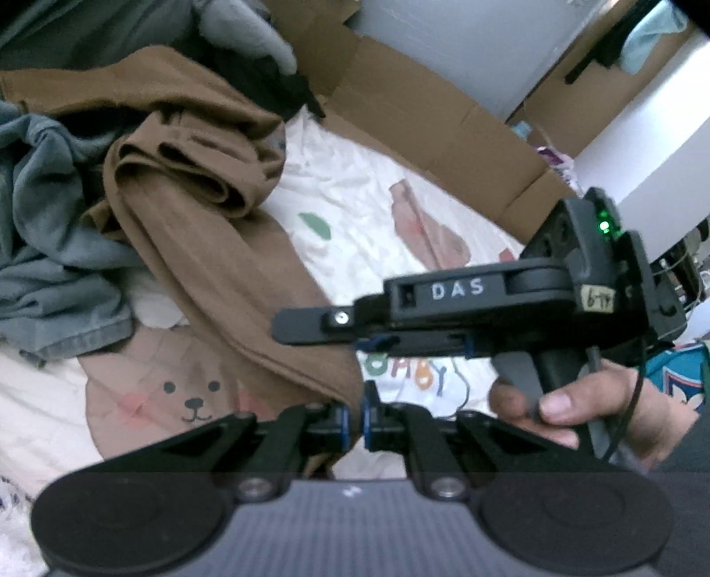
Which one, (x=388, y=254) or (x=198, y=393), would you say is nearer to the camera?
(x=198, y=393)

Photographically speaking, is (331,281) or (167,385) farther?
(331,281)

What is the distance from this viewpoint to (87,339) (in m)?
0.188

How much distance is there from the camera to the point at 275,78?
45.9 cm

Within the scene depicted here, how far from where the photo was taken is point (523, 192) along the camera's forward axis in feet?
2.291

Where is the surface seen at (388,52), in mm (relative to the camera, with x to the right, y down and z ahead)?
(64, -555, 582)

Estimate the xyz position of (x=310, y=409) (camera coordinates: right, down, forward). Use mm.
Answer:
(-15, 33, 95)

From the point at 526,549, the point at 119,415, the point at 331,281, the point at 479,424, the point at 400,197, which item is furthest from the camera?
the point at 400,197

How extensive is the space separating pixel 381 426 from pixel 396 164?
2.076 ft

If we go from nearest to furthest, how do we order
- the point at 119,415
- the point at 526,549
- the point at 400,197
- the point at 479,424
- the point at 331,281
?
the point at 526,549
the point at 479,424
the point at 119,415
the point at 331,281
the point at 400,197

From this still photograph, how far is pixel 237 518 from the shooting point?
0.143 ft

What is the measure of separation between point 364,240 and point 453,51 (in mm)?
526

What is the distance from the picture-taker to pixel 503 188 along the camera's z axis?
2.350 feet

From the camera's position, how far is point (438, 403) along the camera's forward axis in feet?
1.303

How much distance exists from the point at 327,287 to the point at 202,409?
0.716 ft

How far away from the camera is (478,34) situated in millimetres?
513

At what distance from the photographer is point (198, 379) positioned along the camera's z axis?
0.785 ft

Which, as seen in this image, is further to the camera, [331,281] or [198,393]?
[331,281]

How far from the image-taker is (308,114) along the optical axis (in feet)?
1.823

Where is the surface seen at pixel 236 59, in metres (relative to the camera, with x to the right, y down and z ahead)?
(-0.213, -0.418, 0.426)

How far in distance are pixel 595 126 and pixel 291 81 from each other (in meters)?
0.843

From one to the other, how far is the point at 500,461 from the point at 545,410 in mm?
86

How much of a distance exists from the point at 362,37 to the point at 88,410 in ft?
2.664
